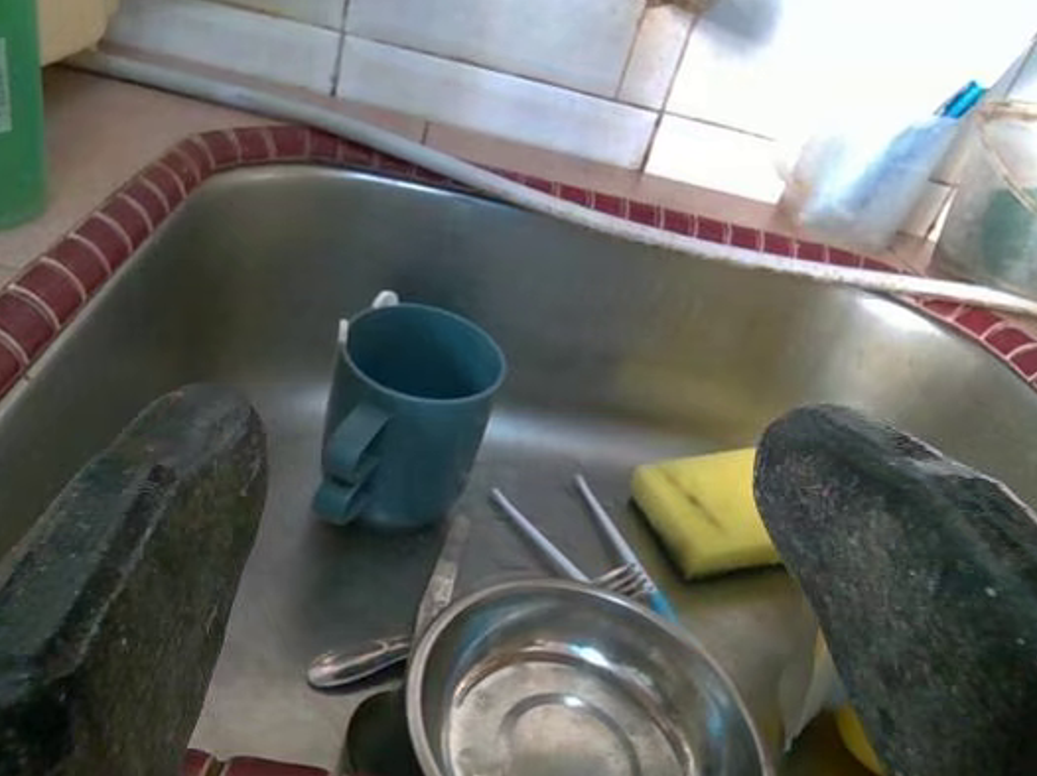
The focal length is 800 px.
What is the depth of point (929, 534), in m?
0.07
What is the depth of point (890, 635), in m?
0.08
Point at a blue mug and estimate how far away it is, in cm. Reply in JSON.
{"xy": [403, 410], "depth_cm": 34.5}
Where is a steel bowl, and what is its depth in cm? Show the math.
Location: (582, 704)
Opposite edges: (410, 672), (752, 717)
Size in pixels = sqrt((752 - 410)^2 + (717 - 672)^2) = 345 px
Real size ≈ 14.4 cm
Depth = focal length * real size / size in pixels = 800 * 14.4 / 345 = 33.4 cm
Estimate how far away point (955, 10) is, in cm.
44.4
